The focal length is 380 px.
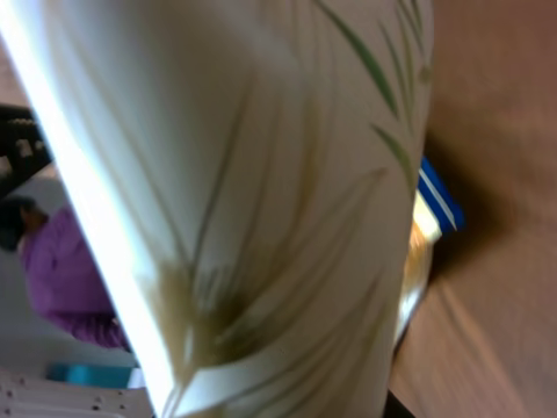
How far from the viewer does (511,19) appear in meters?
0.212

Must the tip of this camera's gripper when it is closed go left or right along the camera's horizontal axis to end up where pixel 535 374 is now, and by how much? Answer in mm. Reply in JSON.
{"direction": "right", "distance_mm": 123}

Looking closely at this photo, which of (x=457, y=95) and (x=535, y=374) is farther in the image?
(x=457, y=95)

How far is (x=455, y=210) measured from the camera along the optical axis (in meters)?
0.181

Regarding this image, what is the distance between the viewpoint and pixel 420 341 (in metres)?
0.259

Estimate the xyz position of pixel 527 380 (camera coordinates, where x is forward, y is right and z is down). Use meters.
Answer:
(0.182, 0.122, 0.084)

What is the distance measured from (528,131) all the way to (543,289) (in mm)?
81

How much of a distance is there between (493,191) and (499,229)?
22mm

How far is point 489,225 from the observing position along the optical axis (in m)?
0.213

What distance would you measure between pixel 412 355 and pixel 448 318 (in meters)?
0.047

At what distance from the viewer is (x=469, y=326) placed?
0.721 feet

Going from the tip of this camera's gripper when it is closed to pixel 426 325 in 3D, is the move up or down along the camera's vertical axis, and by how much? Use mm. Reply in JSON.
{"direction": "down", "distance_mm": 45}

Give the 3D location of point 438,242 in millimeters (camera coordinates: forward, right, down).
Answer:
(251, 107, 22)

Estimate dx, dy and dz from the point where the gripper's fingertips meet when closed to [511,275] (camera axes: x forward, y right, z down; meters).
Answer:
(0.101, 0.122, 0.001)

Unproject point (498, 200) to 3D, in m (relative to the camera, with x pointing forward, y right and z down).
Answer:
(0.209, 0.123, -0.005)

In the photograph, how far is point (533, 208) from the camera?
18.8 centimetres

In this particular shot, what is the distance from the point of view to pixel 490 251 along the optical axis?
21.1 centimetres

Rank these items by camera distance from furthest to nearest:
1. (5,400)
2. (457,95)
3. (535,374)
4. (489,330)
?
1. (5,400)
2. (457,95)
3. (489,330)
4. (535,374)

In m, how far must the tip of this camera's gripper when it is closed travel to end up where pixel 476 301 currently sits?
0.167

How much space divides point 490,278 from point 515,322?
0.088 feet

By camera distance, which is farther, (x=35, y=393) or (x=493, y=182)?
(x=35, y=393)

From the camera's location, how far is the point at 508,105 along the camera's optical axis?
0.683 ft

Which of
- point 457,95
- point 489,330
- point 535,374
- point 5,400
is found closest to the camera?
point 535,374

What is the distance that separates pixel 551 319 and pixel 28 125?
303mm

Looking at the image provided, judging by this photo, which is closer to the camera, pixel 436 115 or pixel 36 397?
pixel 436 115

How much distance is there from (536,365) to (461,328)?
0.049 metres

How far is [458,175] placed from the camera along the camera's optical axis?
24.0cm
